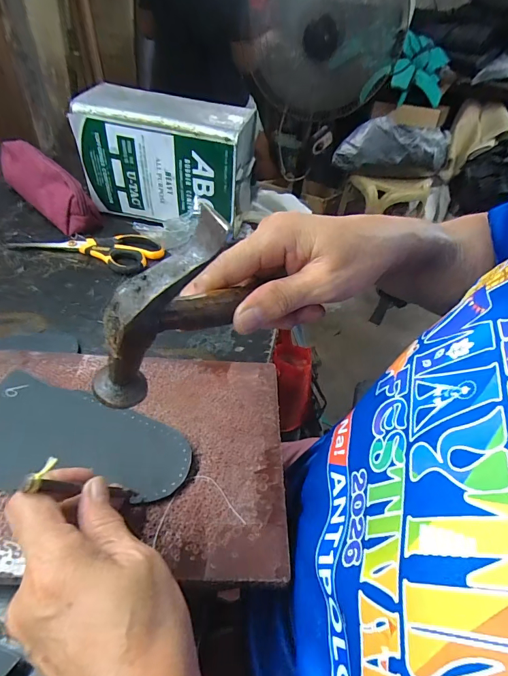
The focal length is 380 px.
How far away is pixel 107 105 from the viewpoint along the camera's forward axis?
491 mm

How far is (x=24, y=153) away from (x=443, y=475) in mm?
709

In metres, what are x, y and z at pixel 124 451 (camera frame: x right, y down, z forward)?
(-0.097, 0.084, 0.283)

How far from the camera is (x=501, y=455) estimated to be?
148 millimetres

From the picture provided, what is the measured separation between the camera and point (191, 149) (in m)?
0.488

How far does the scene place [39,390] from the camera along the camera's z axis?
0.309 meters

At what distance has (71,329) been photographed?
16.60 inches

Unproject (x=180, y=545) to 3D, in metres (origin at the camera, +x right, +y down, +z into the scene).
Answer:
(-0.048, 0.134, 0.245)

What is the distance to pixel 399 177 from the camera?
1489mm

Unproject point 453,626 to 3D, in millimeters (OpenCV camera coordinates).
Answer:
(68, 98, 129)

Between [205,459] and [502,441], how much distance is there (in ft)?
0.652

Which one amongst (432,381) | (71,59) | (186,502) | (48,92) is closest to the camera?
(432,381)

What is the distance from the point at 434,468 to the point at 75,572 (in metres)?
0.163

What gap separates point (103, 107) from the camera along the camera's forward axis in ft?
1.601

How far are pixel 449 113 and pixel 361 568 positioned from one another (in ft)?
5.929

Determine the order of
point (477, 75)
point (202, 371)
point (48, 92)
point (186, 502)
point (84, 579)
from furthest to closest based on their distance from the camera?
point (48, 92) → point (477, 75) → point (202, 371) → point (186, 502) → point (84, 579)

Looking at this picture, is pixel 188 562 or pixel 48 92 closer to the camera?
pixel 188 562

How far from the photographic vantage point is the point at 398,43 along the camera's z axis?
1619mm

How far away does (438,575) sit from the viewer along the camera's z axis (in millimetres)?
141

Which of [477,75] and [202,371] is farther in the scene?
[477,75]

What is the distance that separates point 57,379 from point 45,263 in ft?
0.812

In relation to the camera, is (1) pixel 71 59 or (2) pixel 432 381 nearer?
(2) pixel 432 381

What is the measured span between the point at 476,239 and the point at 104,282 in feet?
1.350
